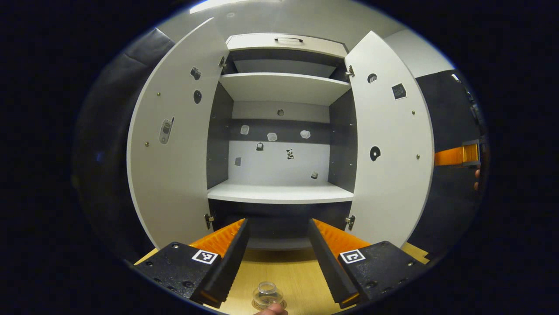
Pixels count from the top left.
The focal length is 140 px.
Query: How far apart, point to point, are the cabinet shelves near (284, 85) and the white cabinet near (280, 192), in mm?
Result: About 446mm
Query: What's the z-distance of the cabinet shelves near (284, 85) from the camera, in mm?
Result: About 471mm
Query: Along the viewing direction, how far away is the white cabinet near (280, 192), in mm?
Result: About 451mm
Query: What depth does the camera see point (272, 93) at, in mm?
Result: About 547mm
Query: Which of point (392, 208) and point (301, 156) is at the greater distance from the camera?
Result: Point (301, 156)
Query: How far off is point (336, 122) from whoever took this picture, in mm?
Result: About 574mm
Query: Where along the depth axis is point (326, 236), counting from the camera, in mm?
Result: About 101mm
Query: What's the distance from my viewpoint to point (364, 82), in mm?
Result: About 309mm
